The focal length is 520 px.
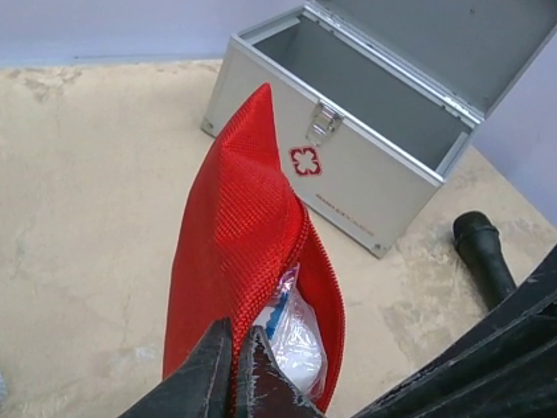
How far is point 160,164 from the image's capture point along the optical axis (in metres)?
0.531

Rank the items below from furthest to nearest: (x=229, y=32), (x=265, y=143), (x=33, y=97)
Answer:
(x=229, y=32) → (x=33, y=97) → (x=265, y=143)

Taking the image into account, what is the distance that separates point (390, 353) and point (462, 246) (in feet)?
0.621

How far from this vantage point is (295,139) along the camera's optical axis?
0.536 meters

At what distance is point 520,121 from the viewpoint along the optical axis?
779mm

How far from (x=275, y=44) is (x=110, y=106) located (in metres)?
0.198

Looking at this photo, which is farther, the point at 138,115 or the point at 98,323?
the point at 138,115

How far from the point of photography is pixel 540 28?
54.4 cm

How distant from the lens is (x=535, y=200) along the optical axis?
0.782 metres

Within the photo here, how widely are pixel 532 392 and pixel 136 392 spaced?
1.040ft

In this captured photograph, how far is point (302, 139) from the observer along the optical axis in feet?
1.746

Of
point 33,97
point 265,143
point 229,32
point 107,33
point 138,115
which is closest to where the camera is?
point 265,143

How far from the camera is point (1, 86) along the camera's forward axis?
52.3cm

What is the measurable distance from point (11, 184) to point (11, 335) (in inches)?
5.86

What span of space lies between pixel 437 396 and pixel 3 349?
326 mm

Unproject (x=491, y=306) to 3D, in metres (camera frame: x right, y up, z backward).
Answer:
(0.231, -0.106, -0.556)

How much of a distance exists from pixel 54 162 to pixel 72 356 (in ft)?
0.659

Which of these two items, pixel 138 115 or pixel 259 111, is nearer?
pixel 259 111

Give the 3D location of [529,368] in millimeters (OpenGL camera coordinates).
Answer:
(53, -34, -107)

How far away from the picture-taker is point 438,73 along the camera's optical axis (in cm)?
61.8

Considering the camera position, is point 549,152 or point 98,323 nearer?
point 98,323

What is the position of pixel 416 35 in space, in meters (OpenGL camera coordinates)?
(0.157, 0.198, -0.610)

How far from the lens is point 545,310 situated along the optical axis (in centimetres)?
12.2
